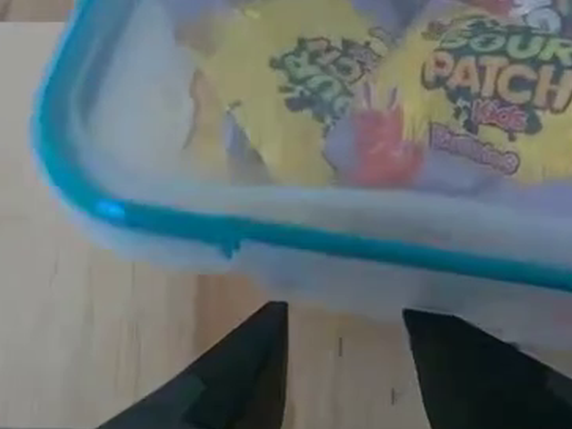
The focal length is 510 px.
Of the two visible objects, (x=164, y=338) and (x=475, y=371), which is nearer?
(x=475, y=371)

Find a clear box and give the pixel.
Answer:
(317, 246)

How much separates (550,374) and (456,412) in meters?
0.019

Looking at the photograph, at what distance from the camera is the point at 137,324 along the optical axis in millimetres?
157

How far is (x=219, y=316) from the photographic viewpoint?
0.158 m

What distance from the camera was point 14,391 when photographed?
5.88 inches

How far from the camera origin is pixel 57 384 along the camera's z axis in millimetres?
150

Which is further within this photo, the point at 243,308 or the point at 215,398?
the point at 243,308

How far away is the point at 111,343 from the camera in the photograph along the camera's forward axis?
155 millimetres

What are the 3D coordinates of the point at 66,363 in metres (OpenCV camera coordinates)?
(-0.065, 0.045, 0.153)

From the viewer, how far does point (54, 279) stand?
16.3cm

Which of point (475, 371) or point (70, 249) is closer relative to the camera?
point (475, 371)

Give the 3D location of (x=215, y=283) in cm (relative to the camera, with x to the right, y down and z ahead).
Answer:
(-2.3, 2.2, 16.5)

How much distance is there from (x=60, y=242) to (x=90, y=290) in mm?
20

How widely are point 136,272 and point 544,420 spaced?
132 mm

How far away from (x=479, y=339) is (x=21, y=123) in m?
0.176

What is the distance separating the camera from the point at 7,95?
0.641 ft

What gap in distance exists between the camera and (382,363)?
0.154 metres
